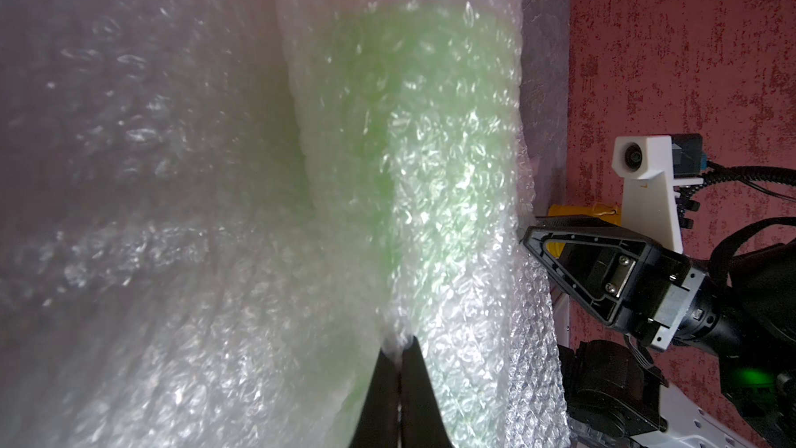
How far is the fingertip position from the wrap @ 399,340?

0.6 in

